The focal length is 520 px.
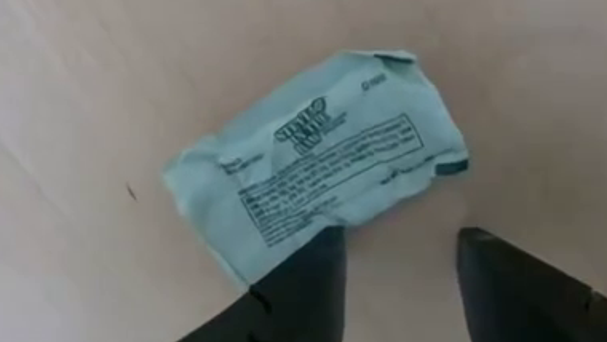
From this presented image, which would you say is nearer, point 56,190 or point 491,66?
point 491,66

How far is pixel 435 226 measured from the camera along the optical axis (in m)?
0.110

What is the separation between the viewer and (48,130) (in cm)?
12.3

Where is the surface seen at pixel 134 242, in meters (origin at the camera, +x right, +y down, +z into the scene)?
(-0.040, 0.017, 0.128)

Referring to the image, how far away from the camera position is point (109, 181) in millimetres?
124

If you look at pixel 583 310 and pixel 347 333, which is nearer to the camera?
pixel 583 310

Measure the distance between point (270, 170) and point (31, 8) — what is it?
62 millimetres

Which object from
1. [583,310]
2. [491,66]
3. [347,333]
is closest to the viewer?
[583,310]

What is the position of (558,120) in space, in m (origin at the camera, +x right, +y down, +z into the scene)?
(0.051, -0.010, 0.098)

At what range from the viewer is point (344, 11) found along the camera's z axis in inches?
3.97

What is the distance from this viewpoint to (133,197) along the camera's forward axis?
0.406 feet

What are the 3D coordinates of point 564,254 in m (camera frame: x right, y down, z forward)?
(0.056, 0.018, 0.106)

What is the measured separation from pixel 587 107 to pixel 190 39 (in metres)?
0.081

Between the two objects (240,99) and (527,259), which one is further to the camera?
(240,99)

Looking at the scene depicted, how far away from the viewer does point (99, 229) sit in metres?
0.129

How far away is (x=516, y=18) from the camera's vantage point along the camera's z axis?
0.309 ft

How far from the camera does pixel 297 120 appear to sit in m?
0.107

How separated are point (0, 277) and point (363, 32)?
111mm

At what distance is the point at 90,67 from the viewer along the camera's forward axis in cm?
11.6

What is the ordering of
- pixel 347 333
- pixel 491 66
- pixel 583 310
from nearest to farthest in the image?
pixel 583 310
pixel 491 66
pixel 347 333

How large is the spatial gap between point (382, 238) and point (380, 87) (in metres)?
0.034

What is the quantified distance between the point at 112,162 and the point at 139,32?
3.1 centimetres
